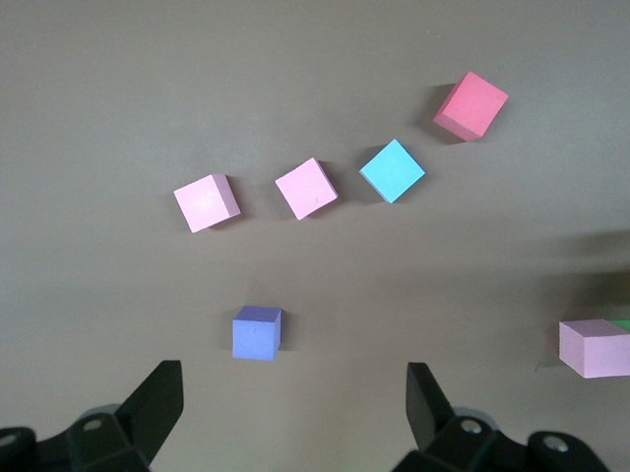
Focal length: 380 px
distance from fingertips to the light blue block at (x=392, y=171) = 0.379 m
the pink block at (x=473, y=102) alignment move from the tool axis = Right by 0.205 m and up by 0.207 m
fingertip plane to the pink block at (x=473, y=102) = 0.332 m
